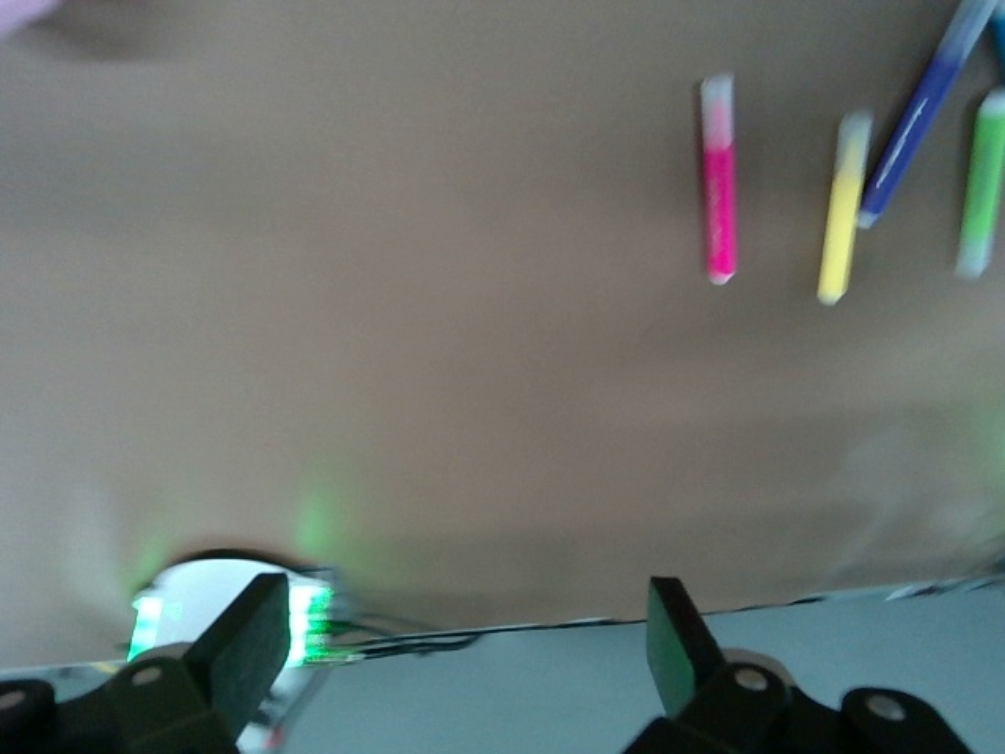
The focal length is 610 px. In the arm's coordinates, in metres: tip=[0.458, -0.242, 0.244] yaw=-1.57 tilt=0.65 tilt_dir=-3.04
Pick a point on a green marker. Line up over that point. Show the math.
Green marker: pixel (979, 239)
Spot straight below the gripper: (450, 204)
Error right in the picture ≈ 0.340 m
Error up in the picture ≈ -0.043 m
Picture right, in the arm's axes = (cos(yaw), sin(yaw)) = (cos(-1.57), sin(-1.57)) = (0.001, -1.000)
Picture up, in the arm's axes = (-sin(yaw), cos(yaw)) = (1.000, 0.001)
Move = error right × picture right + error up × picture up = 0.340 × (0.001, -1.000) + (-0.043) × (1.000, 0.001) = (-0.043, -0.340) m
Target = tip + move = (0.458, -0.242) + (-0.043, -0.340) = (0.415, -0.582) m
Length of the move = √((-0.043)² + (-0.340)²) = 0.343 m
Already lined up (within 0.02 m)? 0.343 ≥ 0.02, so no
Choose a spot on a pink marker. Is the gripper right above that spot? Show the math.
Pink marker: pixel (716, 90)
Spot straight below the gripper: (450, 204)
Error right in the picture ≈ 0.142 m
Error up in the picture ≈ 0.058 m
Picture right, in the arm's axes = (cos(yaw), sin(yaw)) = (cos(-1.57), sin(-1.57)) = (0.001, -1.000)
Picture up, in the arm's axes = (-sin(yaw), cos(yaw)) = (1.000, 0.001)
Move = error right × picture right + error up × picture up = 0.142 × (0.001, -1.000) + 0.058 × (1.000, 0.001) = (0.058, -0.142) m
Target = tip + move = (0.458, -0.242) + (0.058, -0.142) = (0.516, -0.384) m
Length of the move = √(0.058² + (-0.142)²) = 0.153 m
Lined up (within 0.02 m)? 0.153 ≥ 0.02, so no
